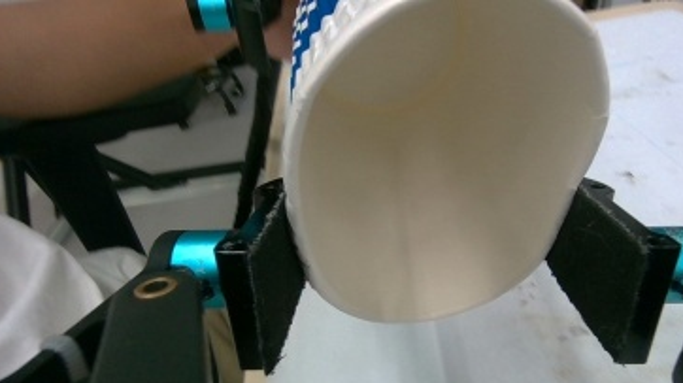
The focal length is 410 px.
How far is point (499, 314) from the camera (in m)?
0.223
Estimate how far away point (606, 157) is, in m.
0.314
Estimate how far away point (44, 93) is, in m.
0.309
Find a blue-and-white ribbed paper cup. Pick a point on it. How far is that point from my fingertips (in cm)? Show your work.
Where the fingertips would meet: pixel (428, 249), depth ≈ 11.2 cm
Blue-and-white ribbed paper cup: pixel (448, 116), depth ≈ 12.0 cm
Ahead = object depth − fingertip depth = 12.0 − 11.2 = 0.8 cm
Right of the fingertips ≈ 0.6 cm
Down from the fingertips ≈ -3.9 cm
Distance = √(ahead² + right² + down²) = √(0.8² + 0.6² + (-3.9)²) = 4.0 cm
